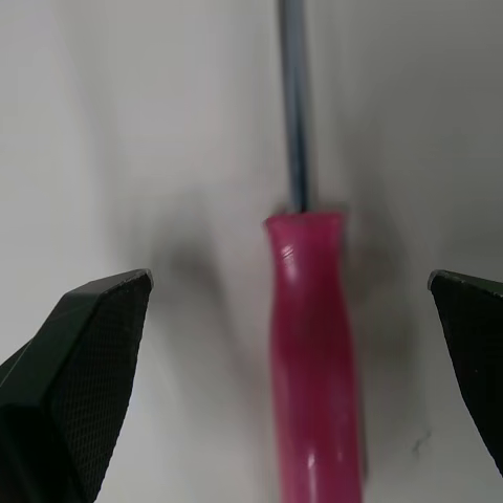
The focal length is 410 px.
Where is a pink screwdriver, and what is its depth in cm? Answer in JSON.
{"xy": [310, 337], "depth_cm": 8.7}
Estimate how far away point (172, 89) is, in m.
0.095
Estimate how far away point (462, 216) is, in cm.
9.8
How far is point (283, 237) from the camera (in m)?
0.088
